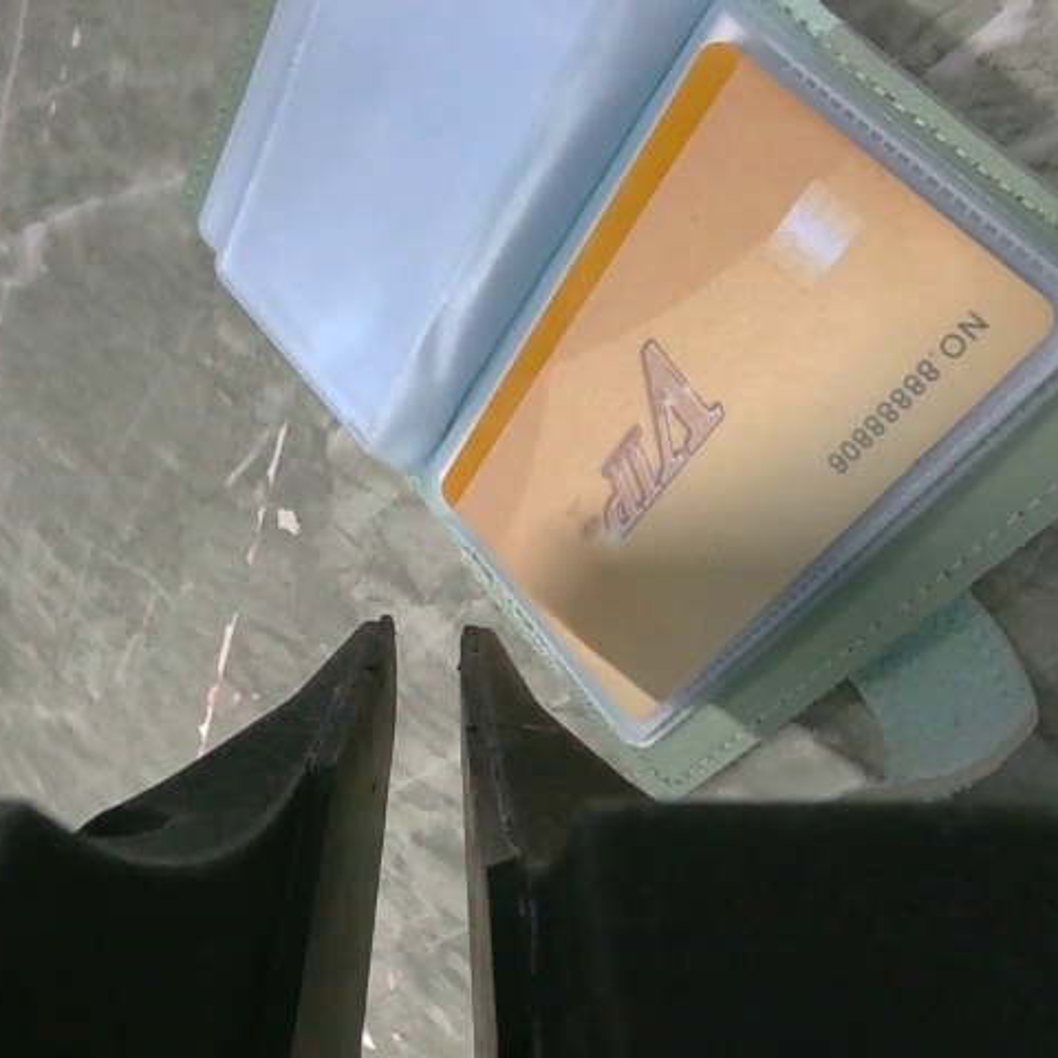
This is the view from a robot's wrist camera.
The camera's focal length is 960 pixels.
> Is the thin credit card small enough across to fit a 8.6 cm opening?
Yes
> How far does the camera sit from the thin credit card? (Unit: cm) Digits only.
12.0
